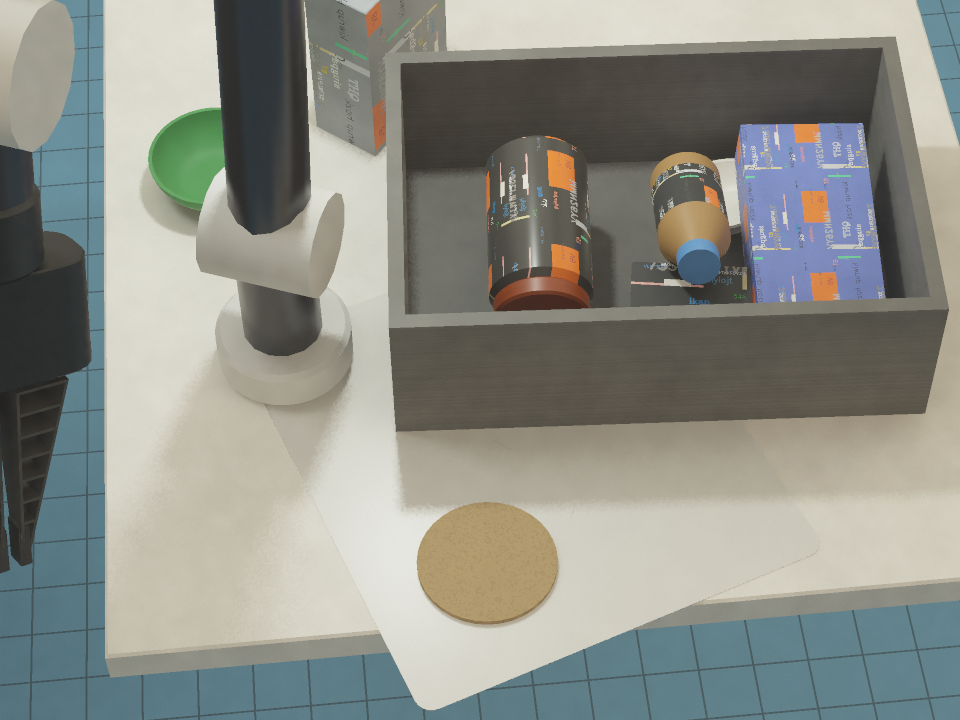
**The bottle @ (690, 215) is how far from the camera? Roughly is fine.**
About 1.7 m

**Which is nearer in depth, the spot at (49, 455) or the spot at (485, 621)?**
The spot at (49, 455)

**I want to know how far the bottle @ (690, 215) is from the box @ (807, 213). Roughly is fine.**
About 0.1 m

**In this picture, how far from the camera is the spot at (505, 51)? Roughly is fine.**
About 1.8 m

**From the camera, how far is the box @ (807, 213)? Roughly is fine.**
About 1.7 m

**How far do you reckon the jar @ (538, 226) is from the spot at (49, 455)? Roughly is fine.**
About 0.5 m

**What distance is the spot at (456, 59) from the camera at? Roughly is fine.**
About 1.8 m

